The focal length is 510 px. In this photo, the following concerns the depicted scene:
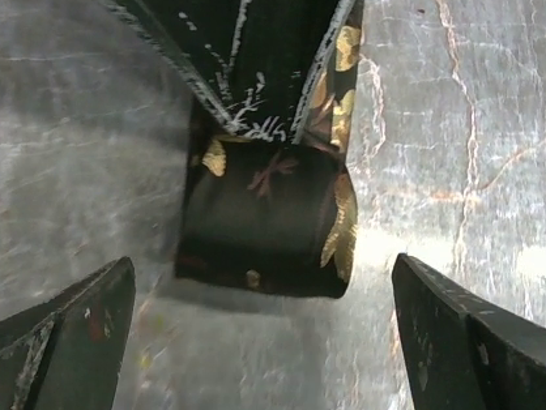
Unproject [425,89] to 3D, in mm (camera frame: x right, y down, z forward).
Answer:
(61, -46, 204)

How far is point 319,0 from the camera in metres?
0.12

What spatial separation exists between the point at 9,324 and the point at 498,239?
0.17 metres

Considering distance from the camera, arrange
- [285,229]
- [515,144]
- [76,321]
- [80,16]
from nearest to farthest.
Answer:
[76,321] → [285,229] → [80,16] → [515,144]

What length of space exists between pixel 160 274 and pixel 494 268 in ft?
0.41

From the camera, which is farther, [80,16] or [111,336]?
[80,16]

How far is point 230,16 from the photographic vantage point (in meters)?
0.13

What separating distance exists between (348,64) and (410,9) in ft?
0.17

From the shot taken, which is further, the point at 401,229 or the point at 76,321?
the point at 401,229

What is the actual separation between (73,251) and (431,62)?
6.05 inches

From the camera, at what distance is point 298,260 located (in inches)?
6.05

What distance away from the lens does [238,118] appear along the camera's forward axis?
0.15 metres

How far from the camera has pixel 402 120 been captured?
0.653ft

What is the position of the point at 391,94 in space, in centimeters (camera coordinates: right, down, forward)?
(4.6, -4.3, 20.0)

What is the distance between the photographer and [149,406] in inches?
6.25

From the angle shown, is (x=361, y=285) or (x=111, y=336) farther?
(x=361, y=285)

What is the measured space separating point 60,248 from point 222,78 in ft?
0.25

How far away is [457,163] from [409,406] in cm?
9.3

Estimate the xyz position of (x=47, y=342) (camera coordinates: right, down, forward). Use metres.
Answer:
(-0.040, 0.025, 0.091)

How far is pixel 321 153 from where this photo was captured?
166mm

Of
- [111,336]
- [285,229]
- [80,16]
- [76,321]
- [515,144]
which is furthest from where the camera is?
[515,144]

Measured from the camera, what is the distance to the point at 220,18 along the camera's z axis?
12.9cm

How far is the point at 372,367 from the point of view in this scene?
0.18 m
